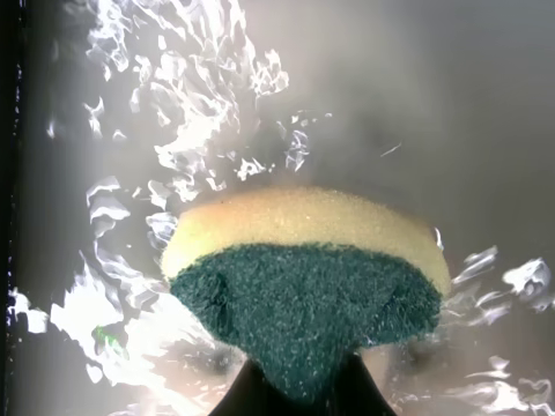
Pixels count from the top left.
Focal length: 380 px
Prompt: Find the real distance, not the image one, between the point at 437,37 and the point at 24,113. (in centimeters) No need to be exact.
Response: approx. 9 cm

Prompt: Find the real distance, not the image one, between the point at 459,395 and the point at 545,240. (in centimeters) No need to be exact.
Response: approx. 5 cm

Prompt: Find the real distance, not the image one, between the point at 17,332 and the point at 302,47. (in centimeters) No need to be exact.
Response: approx. 10 cm

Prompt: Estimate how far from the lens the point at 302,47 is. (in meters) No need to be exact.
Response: approx. 0.08 m

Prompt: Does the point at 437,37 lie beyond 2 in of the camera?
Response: yes

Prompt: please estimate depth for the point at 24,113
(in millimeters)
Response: approx. 89 mm

